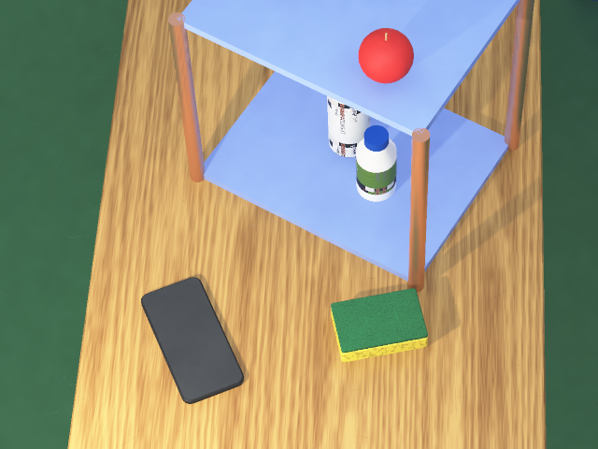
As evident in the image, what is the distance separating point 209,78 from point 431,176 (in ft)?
1.081

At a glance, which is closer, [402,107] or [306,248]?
[402,107]

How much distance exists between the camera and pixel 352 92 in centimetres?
213.6

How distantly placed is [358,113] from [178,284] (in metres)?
0.302

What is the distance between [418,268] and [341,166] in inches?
8.11

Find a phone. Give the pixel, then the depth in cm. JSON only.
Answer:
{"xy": [192, 340], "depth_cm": 232.2}

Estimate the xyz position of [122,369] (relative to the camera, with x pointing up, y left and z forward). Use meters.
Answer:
(-0.171, 0.209, 2.313)

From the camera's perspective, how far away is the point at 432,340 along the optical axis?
2.321 meters

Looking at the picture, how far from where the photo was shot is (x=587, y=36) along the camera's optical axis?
373.4 cm

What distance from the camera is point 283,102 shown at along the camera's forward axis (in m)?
2.508

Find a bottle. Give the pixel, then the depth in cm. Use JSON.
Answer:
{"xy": [376, 165], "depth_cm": 235.6}

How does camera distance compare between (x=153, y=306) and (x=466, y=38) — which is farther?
(x=153, y=306)

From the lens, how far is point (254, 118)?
2.495m

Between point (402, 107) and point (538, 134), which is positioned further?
point (538, 134)

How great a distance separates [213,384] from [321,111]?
0.414 metres

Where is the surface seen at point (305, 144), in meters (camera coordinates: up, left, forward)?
(0.101, -0.008, 2.470)

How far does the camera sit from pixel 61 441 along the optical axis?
3297 mm

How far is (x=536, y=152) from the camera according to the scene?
8.083 feet

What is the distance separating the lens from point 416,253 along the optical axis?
2283 millimetres
